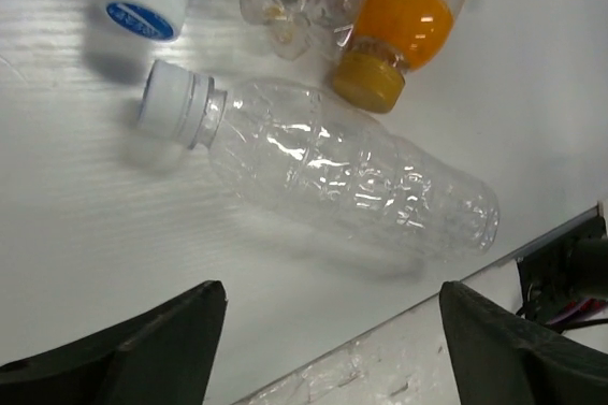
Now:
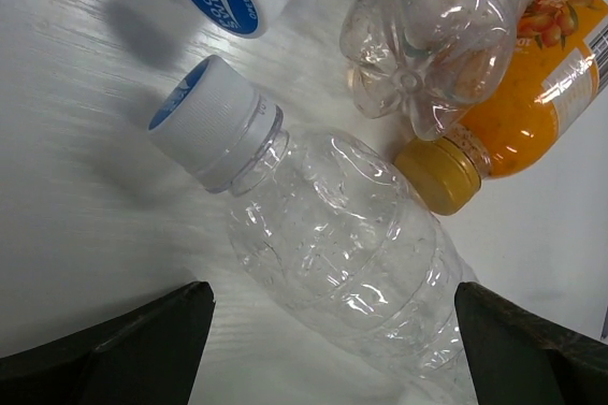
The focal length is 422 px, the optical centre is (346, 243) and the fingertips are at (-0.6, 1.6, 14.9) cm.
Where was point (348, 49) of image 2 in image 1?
[251, 17]
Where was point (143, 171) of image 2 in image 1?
[150, 153]
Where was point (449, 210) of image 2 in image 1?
[386, 108]
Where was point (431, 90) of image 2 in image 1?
[317, 22]
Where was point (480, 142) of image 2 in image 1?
[389, 43]
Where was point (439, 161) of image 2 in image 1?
[361, 72]
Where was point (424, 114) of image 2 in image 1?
[324, 41]
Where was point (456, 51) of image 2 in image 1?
out of view
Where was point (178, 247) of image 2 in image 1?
[195, 198]
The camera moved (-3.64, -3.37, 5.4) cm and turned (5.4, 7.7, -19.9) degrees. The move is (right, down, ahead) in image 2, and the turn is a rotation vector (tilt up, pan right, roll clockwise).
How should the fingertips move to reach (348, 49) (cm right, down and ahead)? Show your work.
Match in image 1: (251, 17)
Lens distortion: small
Corrected for the turn = (251, 17) rotated by (-5.4, -7.7, 19.9) degrees = (272, 32)
Parallax in x = 272 - 348 = -76 px
Pixels from centre = 272 - 346 = -74 px
Depth = (focal length * move right - pixels from centre * move ahead) / parallax = (422 * (-3.64) - (-74) * 5.4) / (-76) = (-1536.08 - (-399.6)) / (-76) = -1136.48 / (-76) = 15.0 cm
Right of the camera = (x - centre x) * depth / focal length = (348 - 346) * 15.0 / 422 = 0.1 cm
Down from the camera = (y - centre y) * depth / focal length = (49 - 243) * 15.0 / 422 = -6.9 cm
From the fingertips = (right, down, depth) - fingertips = (0.1, -6.9, 15.0) - (-0.6, 1.6, 14.9) = (0.7, -8.5, 0.1) cm
Is that point where the fingertips would close? no
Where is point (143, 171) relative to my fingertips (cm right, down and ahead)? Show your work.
Match in image 1: (150, 153)
Lens distortion: small
Corrected for the turn = (150, 153) rotated by (-5.4, -7.7, 19.9) degrees = (122, 115)
Parallax in y = 115 - 171 = -56 px
Pixels from centre = 115 - 243 = -128 px
Depth = (focal length * move down - pixels from centre * move ahead) / parallax = (422 * (-3.37) - (-128) * 5.4) / (-56) = (-1422.14 - (-691.2)) / (-56) = -730.94 / (-56) = 13.1 cm
Right of the camera = (x - centre x) * depth / focal length = (143 - 346) * 13.1 / 422 = -6.3 cm
Down from the camera = (y - centre y) * depth / focal length = (171 - 243) * 13.1 / 422 = -2.2 cm
From the fingertips = (right, down, depth) - fingertips = (-6.3, -2.2, 13.1) - (-0.6, 1.6, 14.9) = (-5.7, -3.8, -1.8) cm
Is that point where the fingertips would close? no
